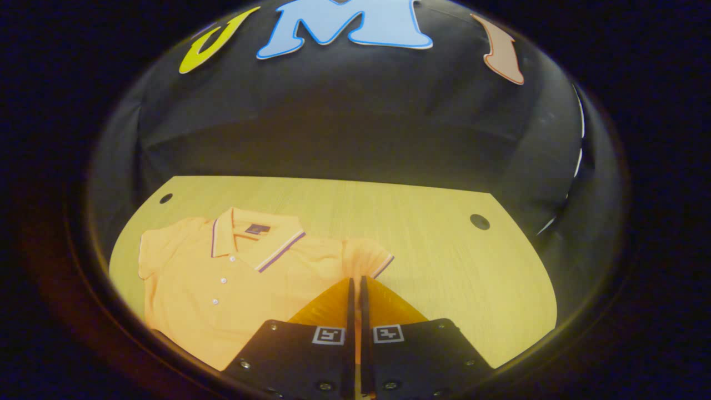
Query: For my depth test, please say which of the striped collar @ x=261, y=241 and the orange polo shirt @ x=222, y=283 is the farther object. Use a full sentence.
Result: Of the striped collar @ x=261, y=241 and the orange polo shirt @ x=222, y=283, the one with the larger depth is the striped collar.
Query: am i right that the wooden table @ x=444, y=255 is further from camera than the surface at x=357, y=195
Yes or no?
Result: No.
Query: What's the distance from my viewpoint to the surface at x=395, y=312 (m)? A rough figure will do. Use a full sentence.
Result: From the viewpoint of this photo, the surface at x=395, y=312 is 0.09 meters away.
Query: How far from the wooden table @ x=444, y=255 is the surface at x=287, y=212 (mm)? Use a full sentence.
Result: The distance of the surface at x=287, y=212 from the wooden table @ x=444, y=255 is about 285 millimeters.
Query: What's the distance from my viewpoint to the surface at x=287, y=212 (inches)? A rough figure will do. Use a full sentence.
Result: The z-distance from the camera to the surface at x=287, y=212 is 12 inches.
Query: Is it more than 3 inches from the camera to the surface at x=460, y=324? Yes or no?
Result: Yes.
